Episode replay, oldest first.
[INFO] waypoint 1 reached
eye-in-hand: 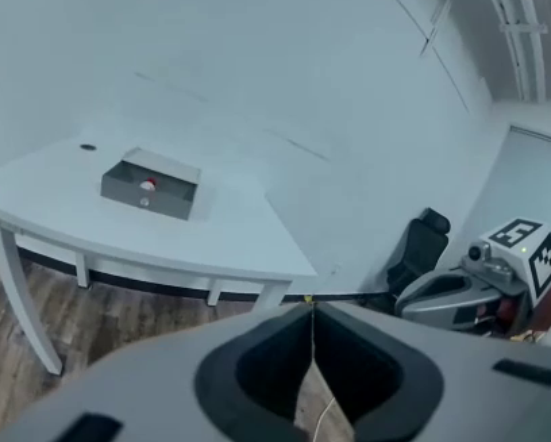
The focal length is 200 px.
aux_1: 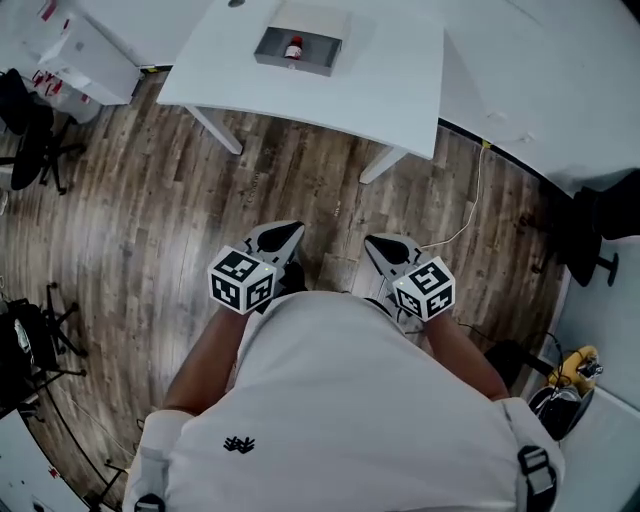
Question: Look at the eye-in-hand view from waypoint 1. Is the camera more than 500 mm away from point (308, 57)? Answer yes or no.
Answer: Yes

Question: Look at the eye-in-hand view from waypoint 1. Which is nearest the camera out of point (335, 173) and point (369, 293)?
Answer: Point (335, 173)

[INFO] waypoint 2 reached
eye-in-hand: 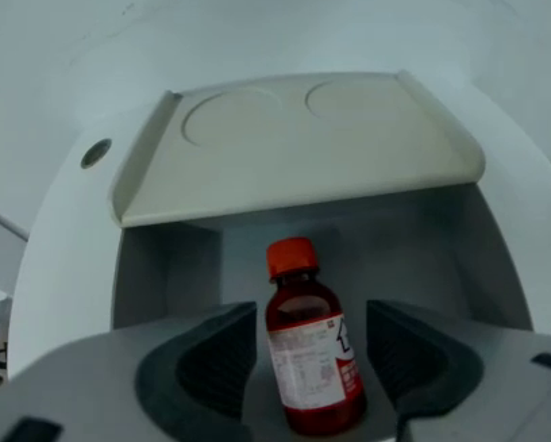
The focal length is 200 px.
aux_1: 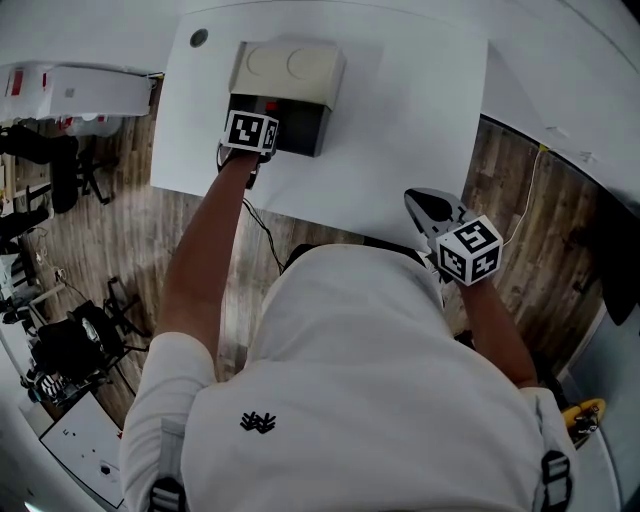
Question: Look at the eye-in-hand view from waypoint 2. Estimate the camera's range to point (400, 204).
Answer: 141 mm

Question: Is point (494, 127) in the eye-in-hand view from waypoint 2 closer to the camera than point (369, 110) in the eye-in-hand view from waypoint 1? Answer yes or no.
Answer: Yes

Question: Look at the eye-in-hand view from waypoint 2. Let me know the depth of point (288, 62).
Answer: 271 mm

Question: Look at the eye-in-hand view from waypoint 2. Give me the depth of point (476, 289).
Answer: 100 mm

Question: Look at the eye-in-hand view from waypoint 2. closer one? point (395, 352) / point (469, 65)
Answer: Point (395, 352)

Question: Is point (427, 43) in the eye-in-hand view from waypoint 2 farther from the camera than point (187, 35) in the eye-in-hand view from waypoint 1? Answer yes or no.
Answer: No

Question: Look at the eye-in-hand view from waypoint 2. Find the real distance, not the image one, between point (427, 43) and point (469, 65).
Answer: 133 mm

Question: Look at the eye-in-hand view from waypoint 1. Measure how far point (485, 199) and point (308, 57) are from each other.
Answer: 1945 mm

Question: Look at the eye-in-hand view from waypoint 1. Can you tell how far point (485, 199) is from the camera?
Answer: 1265 mm

